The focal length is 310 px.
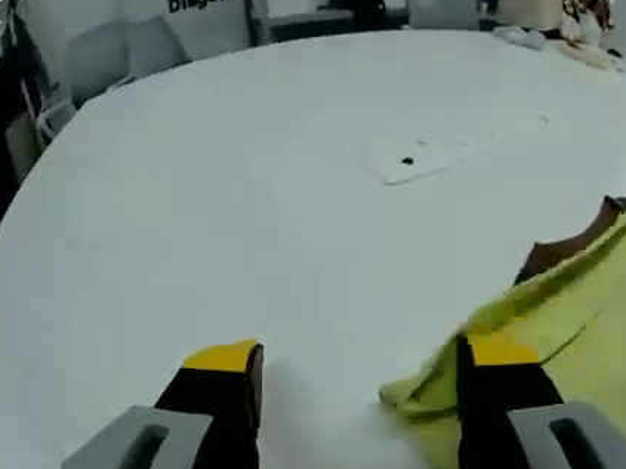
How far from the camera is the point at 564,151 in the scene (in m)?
0.24

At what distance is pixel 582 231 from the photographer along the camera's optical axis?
0.542 feet

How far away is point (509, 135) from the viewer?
26.6 cm

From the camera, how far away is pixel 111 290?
7.04 inches

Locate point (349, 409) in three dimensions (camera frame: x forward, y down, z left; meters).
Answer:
(0.121, 0.077, -0.013)

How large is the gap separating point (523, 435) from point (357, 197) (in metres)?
0.19

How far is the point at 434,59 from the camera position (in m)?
0.48

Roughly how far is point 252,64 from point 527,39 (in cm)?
79.7

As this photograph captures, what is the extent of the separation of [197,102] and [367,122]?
255 mm

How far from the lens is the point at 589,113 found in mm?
307

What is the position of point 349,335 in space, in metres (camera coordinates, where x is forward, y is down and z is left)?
(0.148, 0.049, -0.017)

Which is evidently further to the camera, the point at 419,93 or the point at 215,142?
the point at 419,93

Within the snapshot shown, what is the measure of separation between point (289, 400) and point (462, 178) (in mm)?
198

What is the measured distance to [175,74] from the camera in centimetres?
56.8

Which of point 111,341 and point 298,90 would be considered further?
point 298,90

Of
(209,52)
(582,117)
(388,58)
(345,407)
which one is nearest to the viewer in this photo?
(345,407)

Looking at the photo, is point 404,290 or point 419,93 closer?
point 404,290

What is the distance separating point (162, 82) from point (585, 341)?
728 mm

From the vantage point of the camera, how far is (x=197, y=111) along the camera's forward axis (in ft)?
1.23

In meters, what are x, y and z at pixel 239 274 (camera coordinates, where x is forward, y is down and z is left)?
(0.182, 0.024, 0.044)

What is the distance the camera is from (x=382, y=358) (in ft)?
0.45

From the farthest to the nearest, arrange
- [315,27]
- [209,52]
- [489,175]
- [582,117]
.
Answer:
[209,52] → [315,27] → [582,117] → [489,175]

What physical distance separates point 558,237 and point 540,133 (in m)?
0.17
